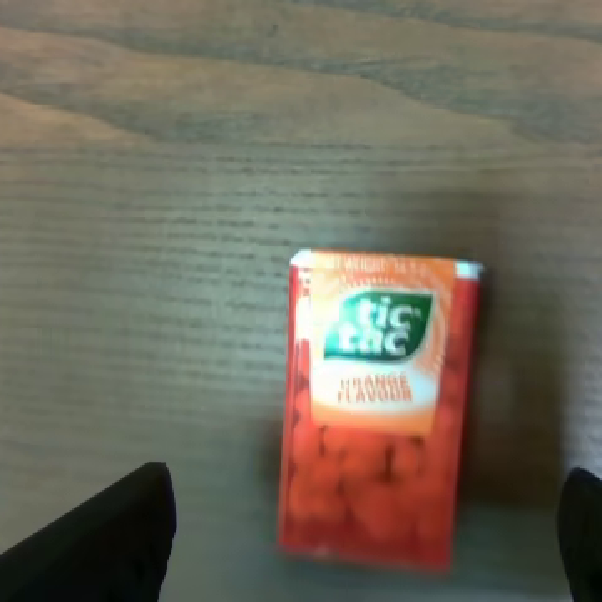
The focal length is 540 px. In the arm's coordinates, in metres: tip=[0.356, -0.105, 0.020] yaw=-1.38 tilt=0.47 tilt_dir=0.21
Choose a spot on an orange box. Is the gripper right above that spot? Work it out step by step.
Orange box: pixel (375, 410)
Going straight down, the gripper lands at: (360, 477)
Offset right in the image ≈ 0.003 m
Offset up in the image ≈ 0.014 m
Image right, in the arm's axes = (cos(yaw), sin(yaw)) = (cos(-1.38), sin(-1.38)) = (0.190, -0.982)
Image up, in the arm's axes = (-sin(yaw), cos(yaw)) = (0.982, 0.190)
Move = offset right × image right + offset up × image up = 0.003 × (0.190, -0.982) + 0.014 × (0.982, 0.190) = (0.014, 0.000) m
Target = tip + move = (0.356, -0.105) + (0.014, 0.000) = (0.370, -0.105) m
Length of the move = √(0.014² + 0.000²) = 0.014 m
Lined up (within 0.02 m)? 0.014 < 0.02, so yes
